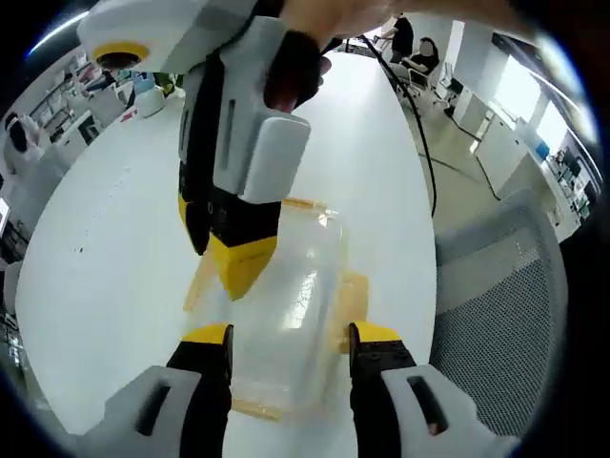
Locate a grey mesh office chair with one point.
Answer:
[496, 286]

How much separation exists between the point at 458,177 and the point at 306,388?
220.6 cm

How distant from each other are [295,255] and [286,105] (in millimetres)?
188

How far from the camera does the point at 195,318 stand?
19.2 cm

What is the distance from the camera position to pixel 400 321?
193 mm

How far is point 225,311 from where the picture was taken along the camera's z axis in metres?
0.198

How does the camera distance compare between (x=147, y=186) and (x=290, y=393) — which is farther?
(x=147, y=186)

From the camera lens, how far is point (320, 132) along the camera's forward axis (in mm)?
377

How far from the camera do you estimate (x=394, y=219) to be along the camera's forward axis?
0.267 m

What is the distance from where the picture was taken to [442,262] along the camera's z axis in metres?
0.248

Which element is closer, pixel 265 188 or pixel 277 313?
pixel 265 188

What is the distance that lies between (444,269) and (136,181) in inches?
23.13

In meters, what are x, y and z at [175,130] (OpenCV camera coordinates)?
(-0.329, -0.265, 0.408)

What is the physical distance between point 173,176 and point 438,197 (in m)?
1.747

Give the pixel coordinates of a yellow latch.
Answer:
(351, 298)

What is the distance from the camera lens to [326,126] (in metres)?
0.391

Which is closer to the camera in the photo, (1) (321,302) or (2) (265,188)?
(2) (265,188)

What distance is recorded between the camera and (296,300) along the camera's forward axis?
0.208 m

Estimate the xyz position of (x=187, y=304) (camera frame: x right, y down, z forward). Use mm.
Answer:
(-134, 86, 199)
